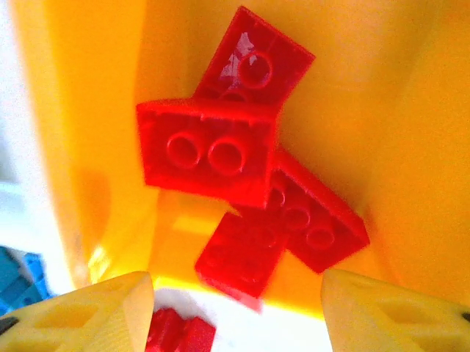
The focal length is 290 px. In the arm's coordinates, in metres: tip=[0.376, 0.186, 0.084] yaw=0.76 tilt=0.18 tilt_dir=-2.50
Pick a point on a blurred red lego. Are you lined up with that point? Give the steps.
Blurred red lego: at (242, 252)
Going straight down, the gripper lands at: (251, 219)
Gap right in the picture ≈ -0.002 m
Gap up in the picture ≈ -0.008 m
Picture right, in the arm's axes = (cos(yaw), sin(yaw)) = (cos(0.76), sin(0.76)) = (0.725, 0.689)
Picture up, in the arm's axes = (-sin(yaw), cos(yaw)) = (-0.689, 0.725)
Move = gap right × picture right + gap up × picture up = -0.002 × (0.725, 0.689) + (-0.008) × (-0.689, 0.725) = (0.004, -0.007) m
Goal = tip + move = (0.376, 0.186) + (0.004, -0.007) = (0.380, 0.179) m
Distance to move = √(0.004² + (-0.007)²) = 0.008 m
Lined up (within 0.02 m)? 0.008 < 0.02, so yes
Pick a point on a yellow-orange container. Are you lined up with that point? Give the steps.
Yellow-orange container: at (410, 146)
Going straight down, the gripper lands at: (251, 219)
Gap right in the picture ≈ 0.062 m
Gap up in the picture ≈ 0.033 m
Picture right, in the arm's axes = (cos(yaw), sin(yaw)) = (cos(0.76), sin(0.76)) = (0.725, 0.689)
Picture up, in the arm's axes = (-sin(yaw), cos(yaw)) = (-0.689, 0.725)
Move = gap right × picture right + gap up × picture up = 0.062 × (0.725, 0.689) + 0.033 × (-0.689, 0.725) = (0.022, 0.067) m
Goal = tip + move = (0.376, 0.186) + (0.022, 0.067) = (0.398, 0.253) m
Distance to move = √(0.022² + 0.067²) = 0.071 m
Lined up (within 0.02 m)? 0.071 ≥ 0.02, so no
